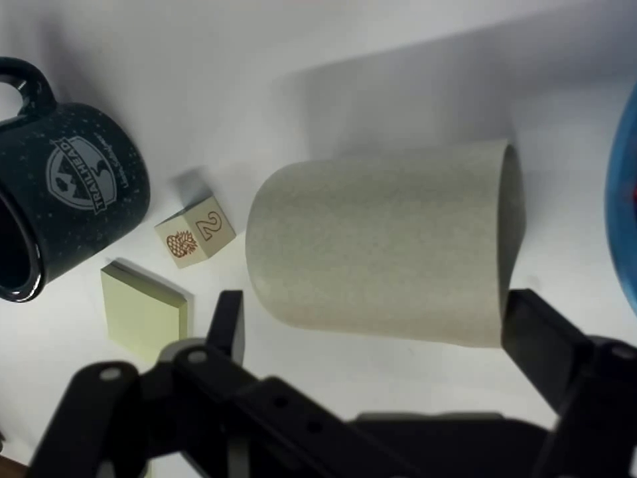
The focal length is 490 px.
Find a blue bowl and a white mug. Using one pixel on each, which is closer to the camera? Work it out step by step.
Blue bowl: pixel (621, 205), depth: about 14.1 cm
White mug: pixel (381, 246), depth: about 16.8 cm
Compare the depths: 14.1 < 16.8
Closer: blue bowl
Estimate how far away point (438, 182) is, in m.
0.164
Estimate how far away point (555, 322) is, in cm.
13.3
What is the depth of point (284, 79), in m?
0.238
